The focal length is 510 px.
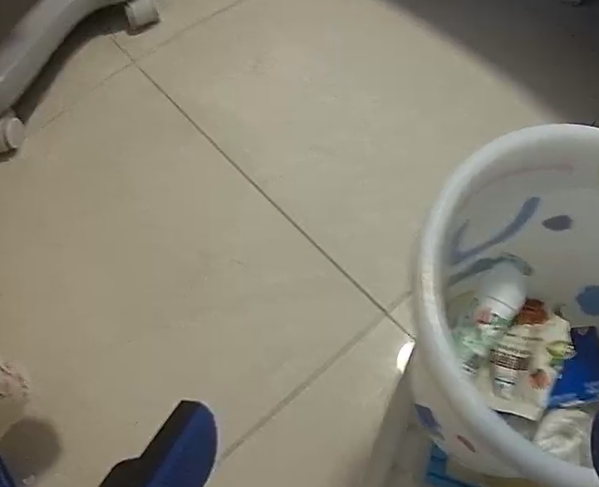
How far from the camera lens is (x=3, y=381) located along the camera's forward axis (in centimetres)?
37.4

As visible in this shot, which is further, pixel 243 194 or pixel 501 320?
pixel 243 194

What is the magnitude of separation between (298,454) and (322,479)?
34mm

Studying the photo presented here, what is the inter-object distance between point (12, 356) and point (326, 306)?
393mm

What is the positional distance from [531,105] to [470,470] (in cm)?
52.4

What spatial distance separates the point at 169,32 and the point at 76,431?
0.638 meters

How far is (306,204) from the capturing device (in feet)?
1.971

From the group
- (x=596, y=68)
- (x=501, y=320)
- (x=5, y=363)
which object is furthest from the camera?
(x=596, y=68)

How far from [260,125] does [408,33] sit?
28.5cm

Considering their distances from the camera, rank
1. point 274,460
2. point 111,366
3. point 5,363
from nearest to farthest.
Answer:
1. point 5,363
2. point 274,460
3. point 111,366

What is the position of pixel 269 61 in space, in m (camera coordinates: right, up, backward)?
(-0.053, 0.273, -0.741)

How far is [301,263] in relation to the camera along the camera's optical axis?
1.850ft

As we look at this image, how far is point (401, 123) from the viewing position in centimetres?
65.0

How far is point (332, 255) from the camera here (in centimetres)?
56.5

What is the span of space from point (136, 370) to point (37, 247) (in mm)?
238

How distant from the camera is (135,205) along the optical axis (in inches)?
24.87

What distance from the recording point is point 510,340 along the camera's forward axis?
32.4 cm

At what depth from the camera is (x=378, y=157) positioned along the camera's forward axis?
62.6 centimetres

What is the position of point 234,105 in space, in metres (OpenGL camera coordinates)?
(-0.095, 0.191, -0.697)

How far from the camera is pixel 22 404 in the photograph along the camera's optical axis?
39.4 cm

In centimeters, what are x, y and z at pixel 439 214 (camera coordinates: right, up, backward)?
(6.0, 1.3, -21.5)

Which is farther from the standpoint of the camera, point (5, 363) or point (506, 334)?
point (5, 363)

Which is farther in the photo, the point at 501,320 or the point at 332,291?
the point at 332,291
